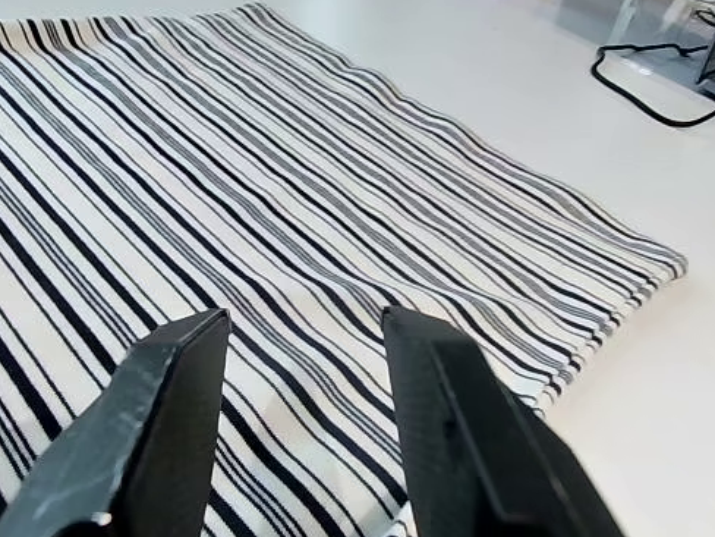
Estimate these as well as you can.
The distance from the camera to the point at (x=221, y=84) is 27 cm.
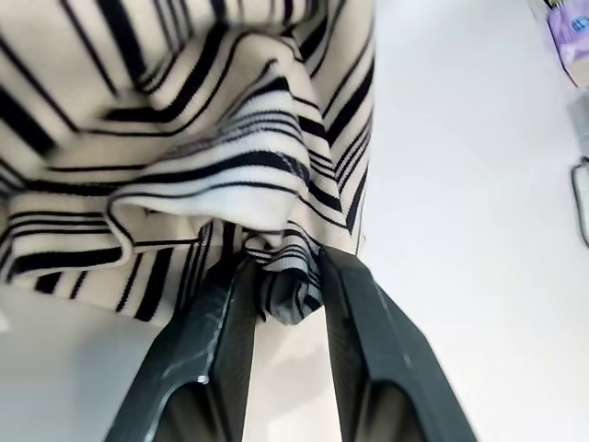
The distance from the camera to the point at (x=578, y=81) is 46 cm.
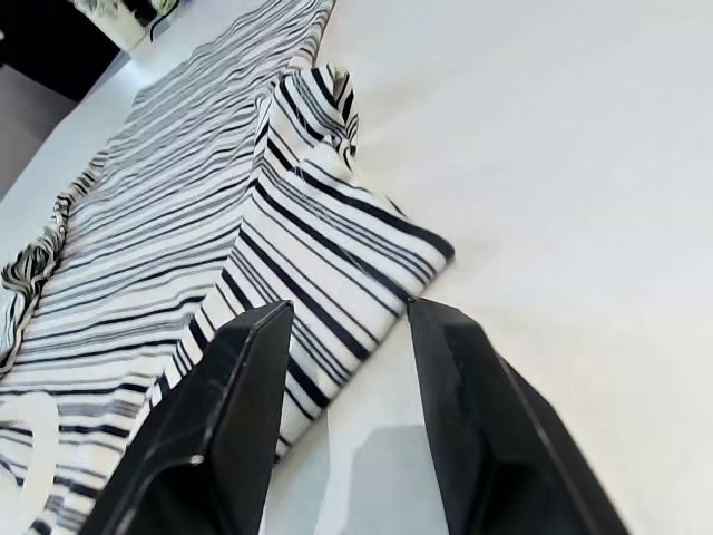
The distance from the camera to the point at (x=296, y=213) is 15 cm.
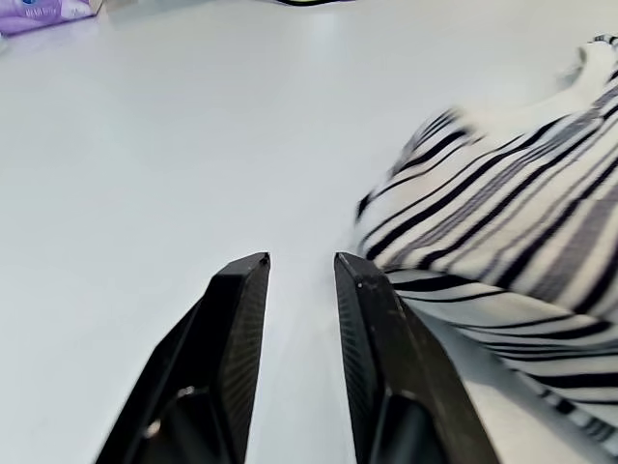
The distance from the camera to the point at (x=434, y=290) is 11 cm.
